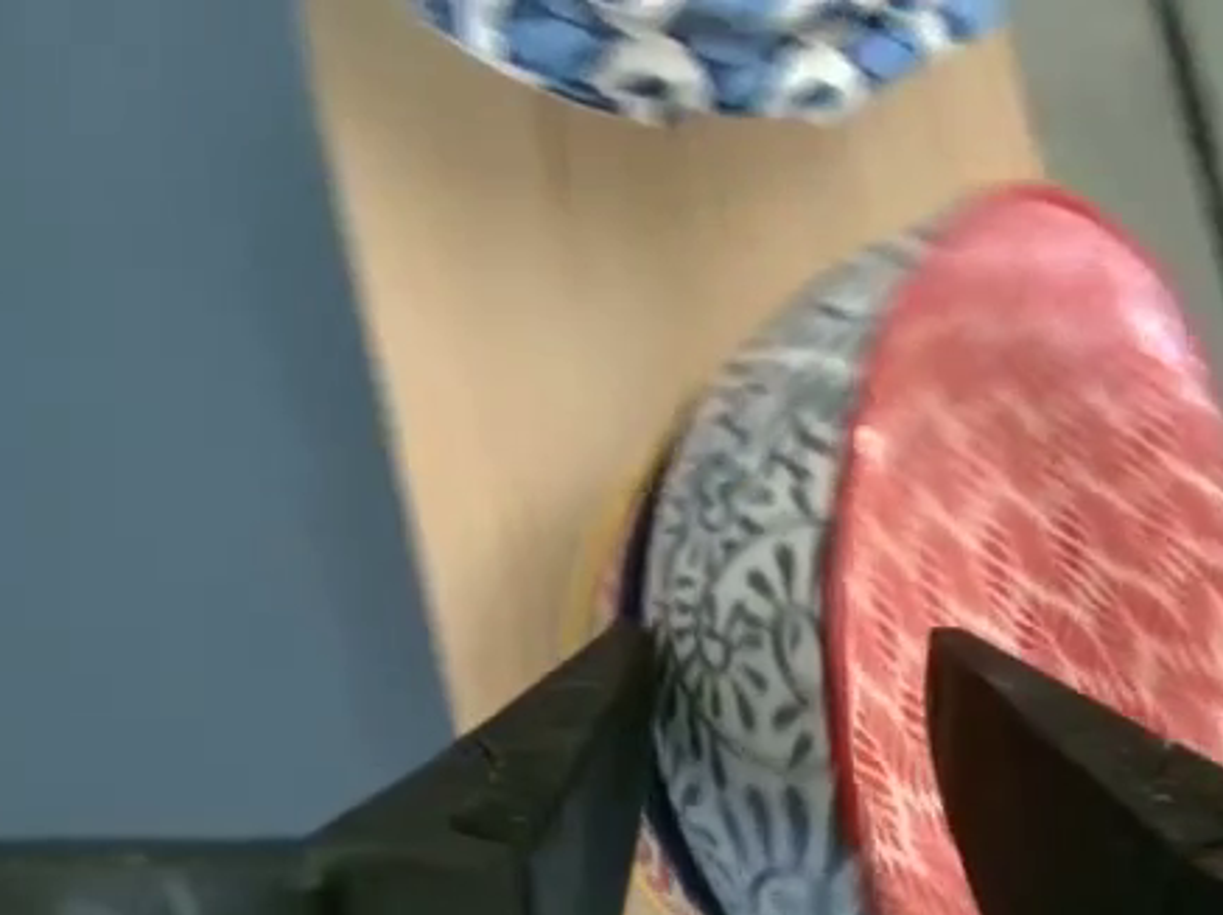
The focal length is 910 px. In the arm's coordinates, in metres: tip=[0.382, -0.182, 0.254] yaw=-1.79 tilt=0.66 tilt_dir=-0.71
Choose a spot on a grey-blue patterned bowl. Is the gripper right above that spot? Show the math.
Grey-blue patterned bowl: at (740, 644)
Where the gripper would land: (794, 664)
Error right in the image ~ -0.010 m
Error up in the image ~ 0.002 m
Image right, in the arm's axes = (cos(yaw), sin(yaw)) = (cos(-1.79), sin(-1.79)) = (-0.217, -0.976)
Image up, in the arm's axes = (-sin(yaw), cos(yaw)) = (0.976, -0.217)
Move = error right * image right + error up * image up = -0.010 * (-0.217, -0.976) + 0.002 * (0.976, -0.217) = (0.004, 0.009) m
New position = tip + move = (0.382, -0.182) + (0.004, 0.009) = (0.386, -0.173) m
Distance to move = sqrt(0.004**2 + 0.009**2) = 0.010 m
Lined up (within 0.02 m)? 0.010 < 0.02, so yes
